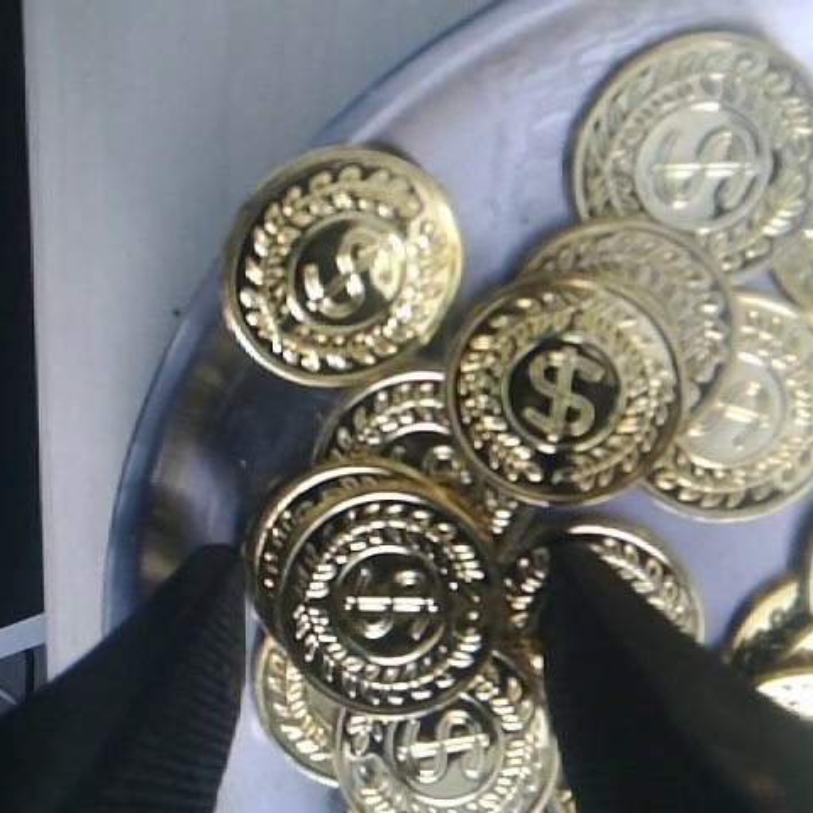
Suppose the gold coin @ (342, 253) leans over sideways onto the dollar sign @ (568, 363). Which side of the gold coin @ (342, 253) should be propped, right or left, camera's view? Answer: right
Would it be false to say the dollar sign is to the right of the gold coin @ (342, 253) from the camera's view? Answer: no
